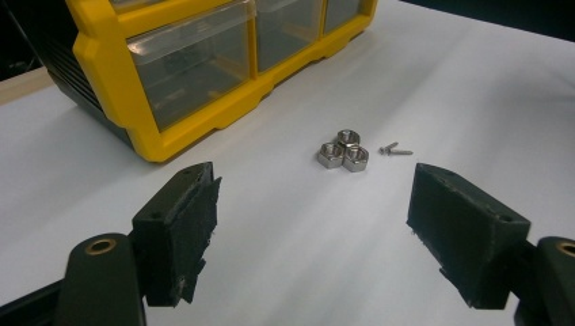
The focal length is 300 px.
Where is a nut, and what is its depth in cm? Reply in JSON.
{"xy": [330, 155], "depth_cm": 25.6}
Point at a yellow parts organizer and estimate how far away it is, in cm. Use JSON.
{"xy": [185, 60], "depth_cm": 23.1}
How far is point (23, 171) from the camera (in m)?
0.24
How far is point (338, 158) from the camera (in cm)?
25.6
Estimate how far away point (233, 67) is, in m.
0.28
